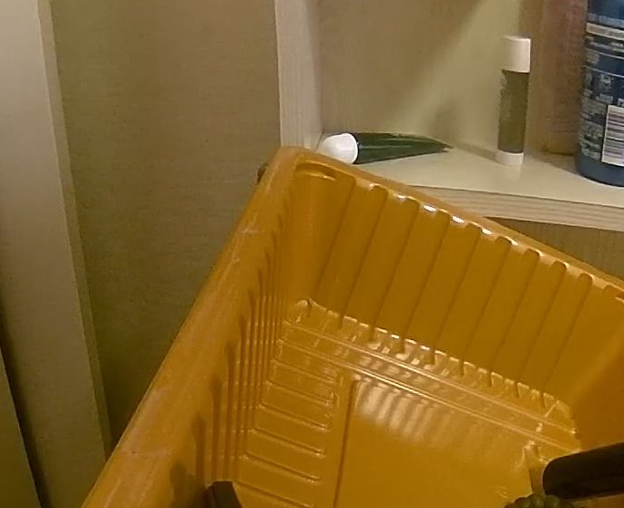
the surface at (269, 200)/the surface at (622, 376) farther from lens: The surface at (622, 376)
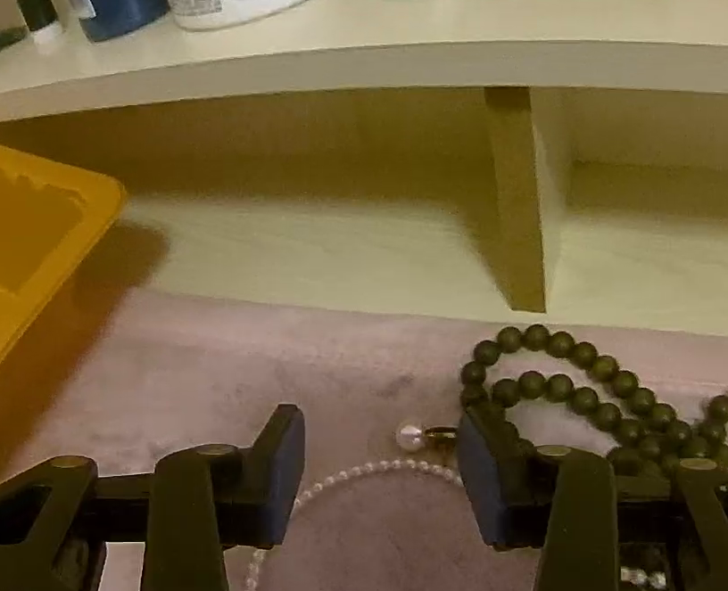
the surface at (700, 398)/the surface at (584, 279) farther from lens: The surface at (584, 279)
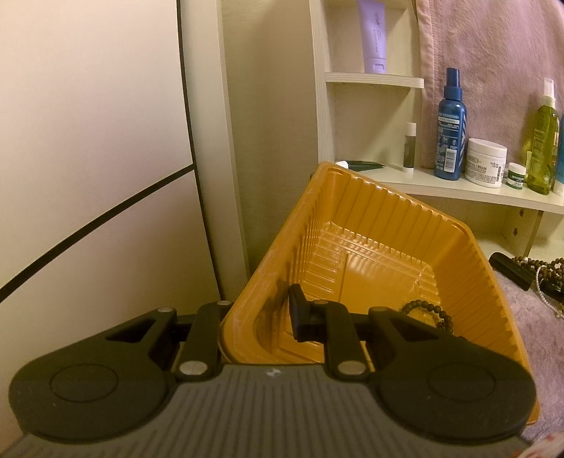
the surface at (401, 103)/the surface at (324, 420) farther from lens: The surface at (401, 103)
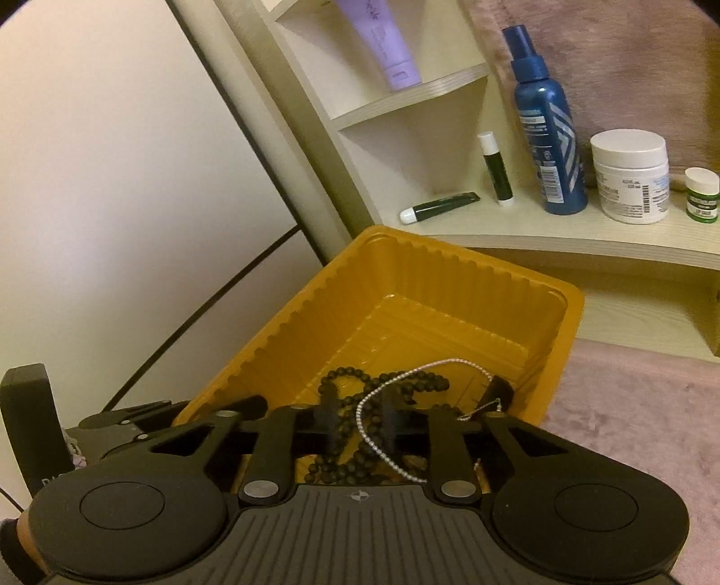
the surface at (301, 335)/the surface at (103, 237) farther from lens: The surface at (103, 237)
